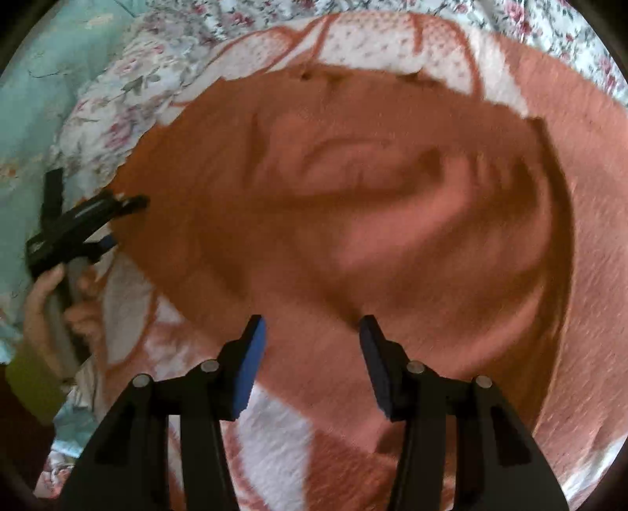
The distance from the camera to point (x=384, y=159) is one hundred eighty-three millimetres.
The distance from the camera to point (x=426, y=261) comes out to one hundred fifty-two millimetres.
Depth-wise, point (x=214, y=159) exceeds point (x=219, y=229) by thirty-seven millimetres.
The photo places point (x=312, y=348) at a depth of one hundred fifty-three millimetres.
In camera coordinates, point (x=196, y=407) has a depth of fifty-seven millimetres.
